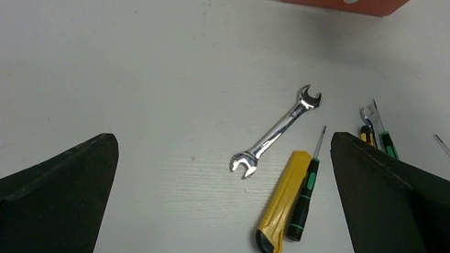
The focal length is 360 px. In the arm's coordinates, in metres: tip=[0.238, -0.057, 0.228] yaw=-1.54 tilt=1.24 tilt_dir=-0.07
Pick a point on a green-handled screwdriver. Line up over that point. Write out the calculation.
Green-handled screwdriver: pixel (296, 223)
Going straight down, the gripper lands at: (163, 191)
Offset right in the picture ≈ 0.141 m
Offset up in the picture ≈ -0.031 m
Picture right, in the arm's axes = (cos(yaw), sin(yaw)) = (cos(-1.54), sin(-1.54)) = (0.031, -1.000)
Picture up, in the arm's axes = (-sin(yaw), cos(yaw)) = (1.000, 0.031)
Move = offset right × picture right + offset up × picture up = 0.141 × (0.031, -1.000) + (-0.031) × (1.000, 0.031) = (-0.027, -0.142) m
Goal = tip + move = (0.238, -0.057) + (-0.027, -0.142) = (0.211, -0.199) m
Length of the move = √((-0.027)² + (-0.142)²) = 0.145 m
Already lined up (within 0.02 m)? 0.145 ≥ 0.02, so no
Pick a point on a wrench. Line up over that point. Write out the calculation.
Wrench: pixel (247, 159)
Going straight down, the gripper lands at: (163, 191)
Offset right in the picture ≈ 0.091 m
Offset up in the picture ≈ 0.038 m
Picture right, in the arm's axes = (cos(yaw), sin(yaw)) = (cos(-1.54), sin(-1.54)) = (0.031, -1.000)
Picture up, in the arm's axes = (-sin(yaw), cos(yaw)) = (1.000, 0.031)
Move = offset right × picture right + offset up × picture up = 0.091 × (0.031, -1.000) + 0.038 × (1.000, 0.031) = (0.041, -0.090) m
Goal = tip + move = (0.238, -0.057) + (0.041, -0.090) = (0.279, -0.147) m
Length of the move = √(0.041² + (-0.090)²) = 0.099 m
Already lined up (within 0.02 m)? 0.099 ≥ 0.02, so no
